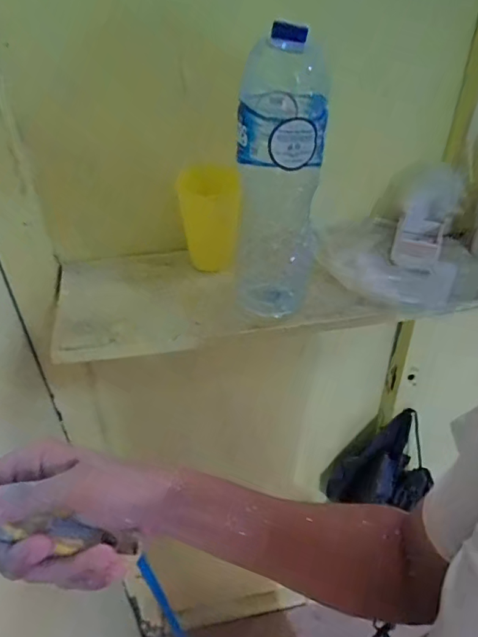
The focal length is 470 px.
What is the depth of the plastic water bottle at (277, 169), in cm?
49.0
